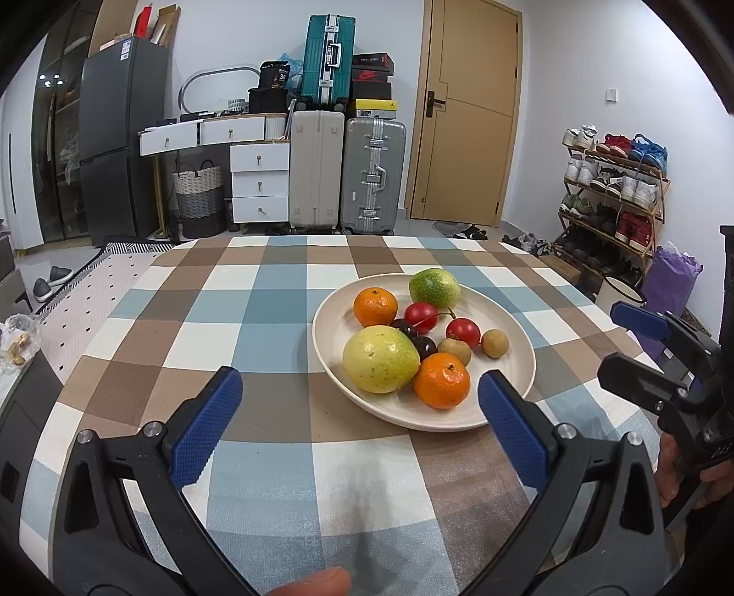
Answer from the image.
the point at (198,89) range from camera:
1.59 meters.
the point at (271,132) observed depth:
1.53 meters.
the point at (172,231) depth (from camera):
1.79 meters.
the point at (411,410) depth estimate:
0.21 meters.
line length the point at (426,490) to the point at (271,132):
1.87 meters.
the point at (426,490) distance to camera:
0.15 meters.
